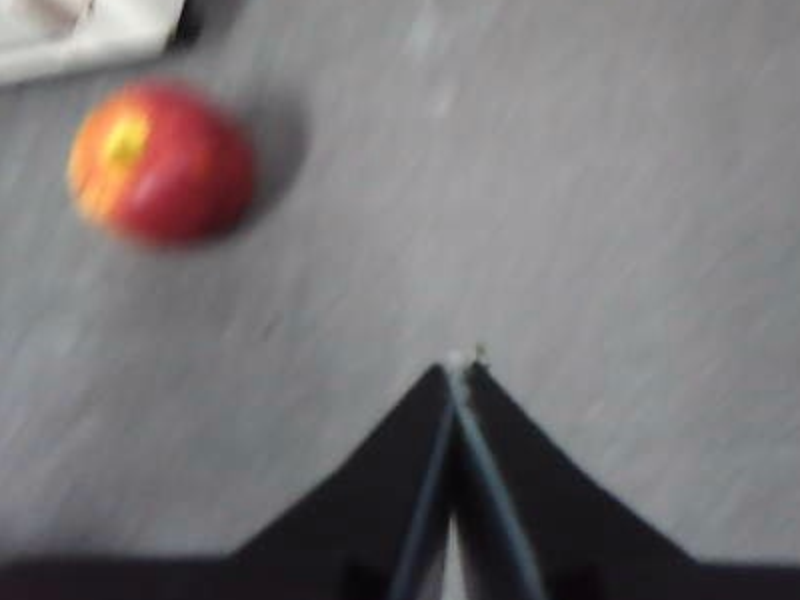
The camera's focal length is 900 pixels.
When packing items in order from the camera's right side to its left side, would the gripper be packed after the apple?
no

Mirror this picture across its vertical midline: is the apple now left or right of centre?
right

